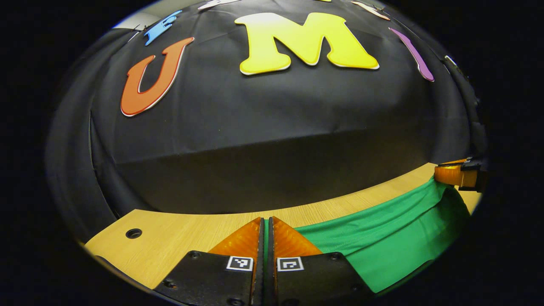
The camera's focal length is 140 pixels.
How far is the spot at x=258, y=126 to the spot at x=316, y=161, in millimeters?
124 mm
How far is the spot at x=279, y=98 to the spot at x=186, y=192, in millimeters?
284 mm
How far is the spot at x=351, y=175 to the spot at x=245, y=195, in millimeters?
218 mm
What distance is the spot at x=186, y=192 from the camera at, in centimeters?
24.5 cm
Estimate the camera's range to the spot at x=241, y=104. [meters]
0.214 m
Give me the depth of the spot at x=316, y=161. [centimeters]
23.4 cm
